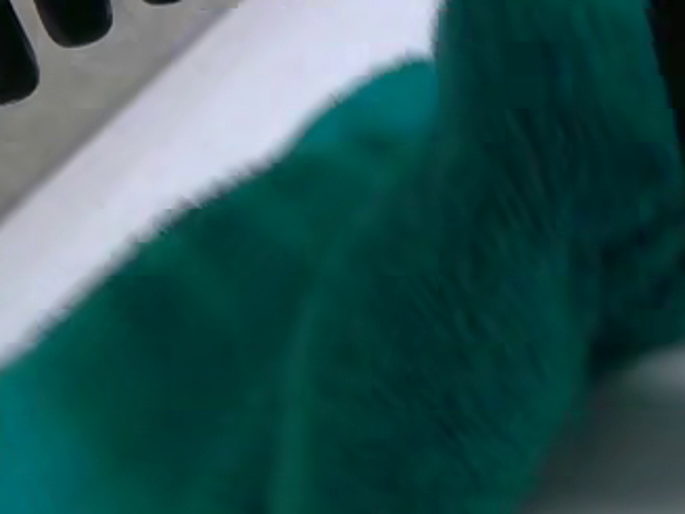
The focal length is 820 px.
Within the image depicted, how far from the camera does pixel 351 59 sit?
1.180ft

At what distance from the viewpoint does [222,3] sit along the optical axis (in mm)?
677

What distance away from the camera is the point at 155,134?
47.8 centimetres

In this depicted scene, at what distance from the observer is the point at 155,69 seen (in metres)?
0.639

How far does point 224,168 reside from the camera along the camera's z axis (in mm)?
349

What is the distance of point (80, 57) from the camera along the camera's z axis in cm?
59.9

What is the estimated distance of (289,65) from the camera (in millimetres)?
417

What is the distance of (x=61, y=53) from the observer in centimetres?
59.0
